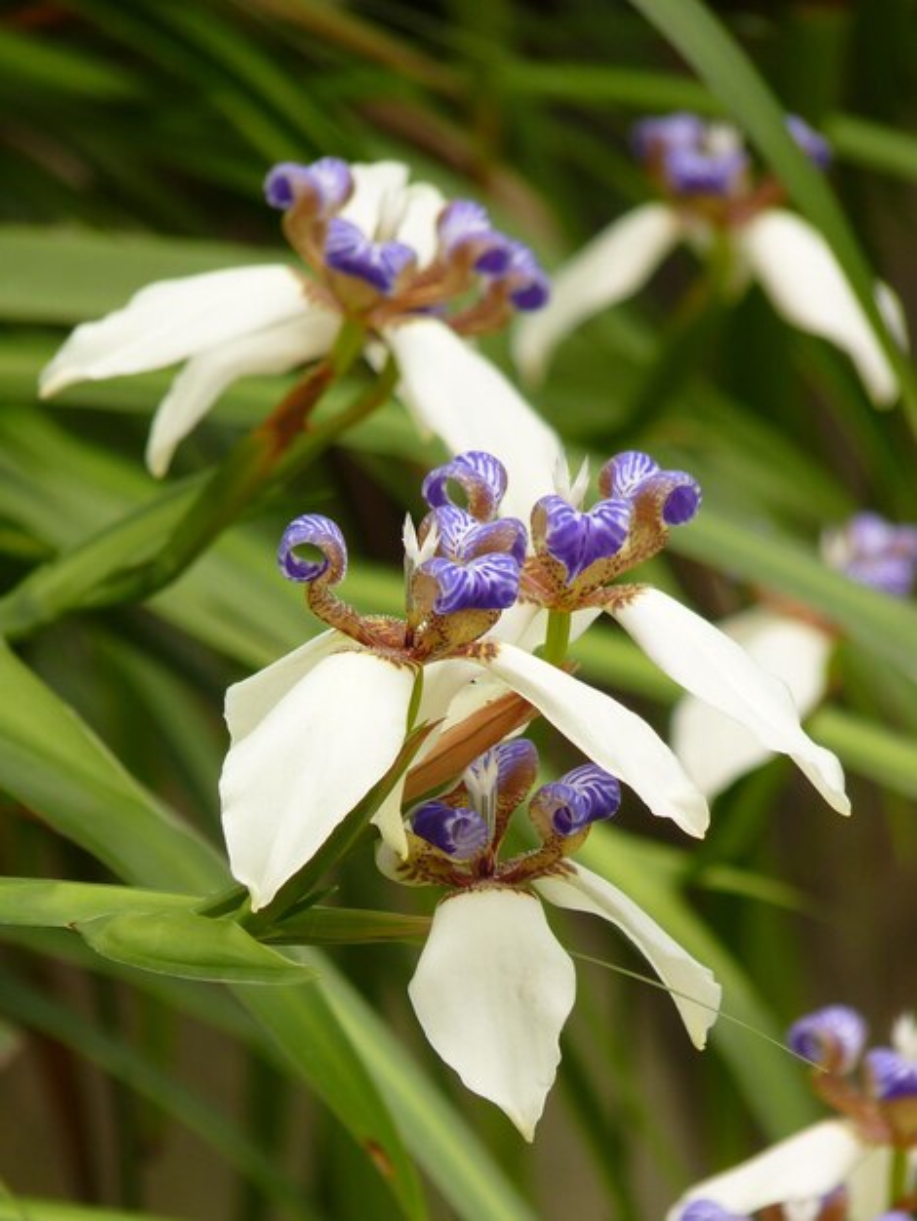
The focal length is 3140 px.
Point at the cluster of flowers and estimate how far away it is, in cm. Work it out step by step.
Position in the image: (455, 679)
Edge pixels: (467, 1083), (502, 469)
Apparent size = √((502 - 467)² + (1083 - 469)²) = 615 px
Actual size ≈ 8.6 cm
Depth = focal length · actual size / apparent size = 3140 · 8.6 / 615 = 43.9 cm
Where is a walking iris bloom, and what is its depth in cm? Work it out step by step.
Position in the image: (346, 277)
Edge pixels: (77, 328), (545, 297)
Apparent size = √((545 - 77)² + (328 - 297)²) = 469 px
Actual size ≈ 9.0 cm
Depth = focal length · actual size / apparent size = 3140 · 9.0 / 469 = 60.3 cm
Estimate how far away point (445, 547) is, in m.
0.442
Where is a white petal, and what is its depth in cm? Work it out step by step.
Position in the image: (176, 322)
Edge pixels: (41, 373), (301, 279)
Apparent size = √((301 - 41)² + (373 - 279)²) = 276 px
Actual size ≈ 5.2 cm
Depth = focal length · actual size / apparent size = 3140 · 5.2 / 276 = 59.2 cm
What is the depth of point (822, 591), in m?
0.687
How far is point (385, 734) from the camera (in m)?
0.420
